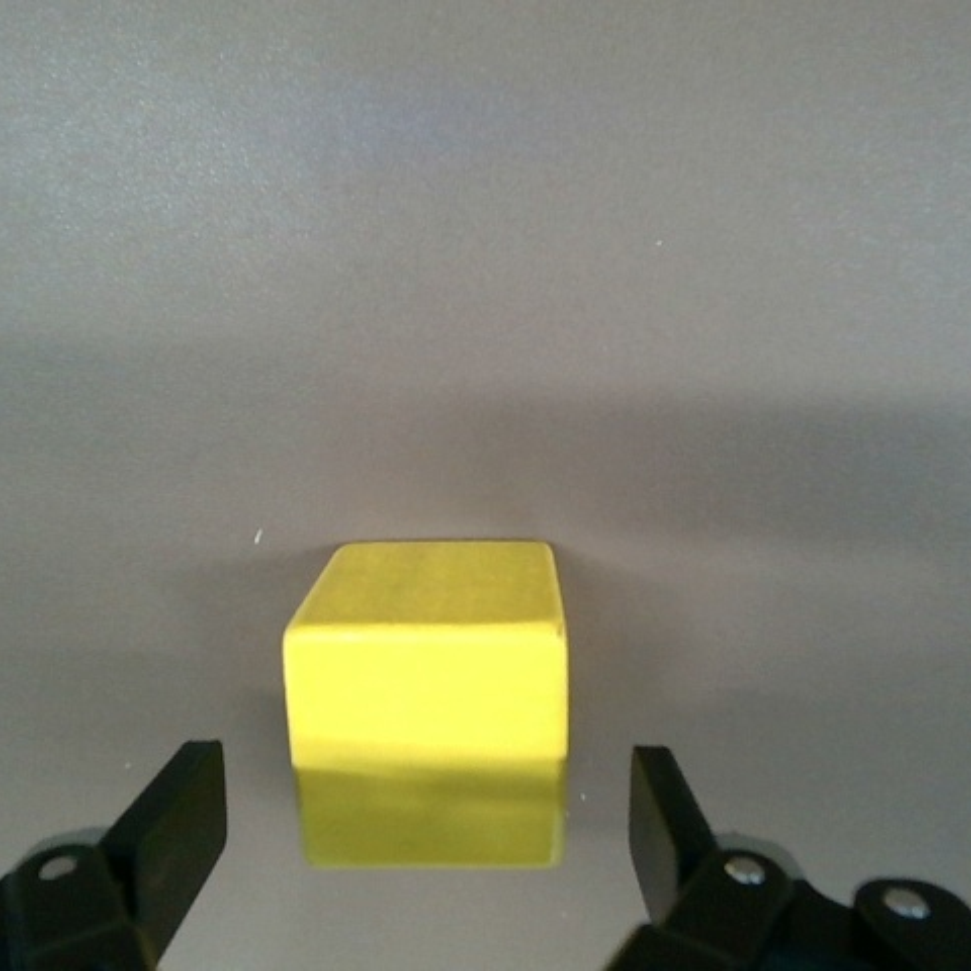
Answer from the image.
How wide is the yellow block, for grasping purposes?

~2.0 inches

